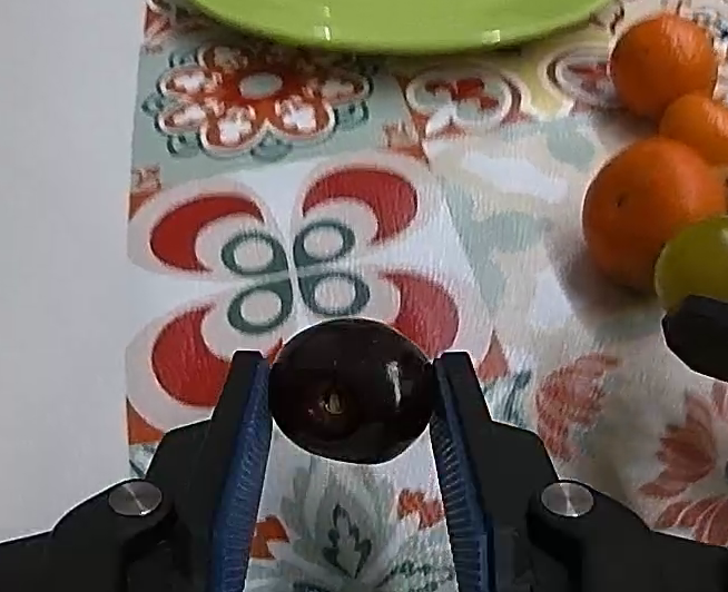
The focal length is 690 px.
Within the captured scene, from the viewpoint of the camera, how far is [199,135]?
234mm

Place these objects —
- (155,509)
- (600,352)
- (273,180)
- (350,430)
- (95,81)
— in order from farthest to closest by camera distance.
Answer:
(95,81), (273,180), (600,352), (350,430), (155,509)

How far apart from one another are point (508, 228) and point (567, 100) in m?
0.069

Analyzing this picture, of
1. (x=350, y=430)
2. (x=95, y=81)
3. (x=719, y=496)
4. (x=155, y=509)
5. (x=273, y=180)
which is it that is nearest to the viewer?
(x=155, y=509)

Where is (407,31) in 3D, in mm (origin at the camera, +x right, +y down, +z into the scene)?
(16, -96, 236)

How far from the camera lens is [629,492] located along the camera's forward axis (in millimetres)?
153

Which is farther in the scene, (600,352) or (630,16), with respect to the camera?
(630,16)

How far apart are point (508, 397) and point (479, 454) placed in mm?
76

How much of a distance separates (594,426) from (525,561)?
0.306 ft

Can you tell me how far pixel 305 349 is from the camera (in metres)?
0.121

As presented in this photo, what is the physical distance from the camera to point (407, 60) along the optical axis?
0.255 m

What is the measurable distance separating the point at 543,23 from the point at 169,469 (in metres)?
0.209

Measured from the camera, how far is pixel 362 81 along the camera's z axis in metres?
0.248

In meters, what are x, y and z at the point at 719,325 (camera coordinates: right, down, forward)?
(0.067, 0.007, 0.118)

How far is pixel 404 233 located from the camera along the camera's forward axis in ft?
0.671

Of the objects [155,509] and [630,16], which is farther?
[630,16]

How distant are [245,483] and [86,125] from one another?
192mm

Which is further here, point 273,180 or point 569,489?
point 273,180

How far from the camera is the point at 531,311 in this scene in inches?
7.34

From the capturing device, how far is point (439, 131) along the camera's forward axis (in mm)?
230

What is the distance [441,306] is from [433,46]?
9.8 centimetres

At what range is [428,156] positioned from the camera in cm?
22.4

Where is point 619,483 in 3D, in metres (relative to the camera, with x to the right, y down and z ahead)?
(0.062, 0.047, 0.155)
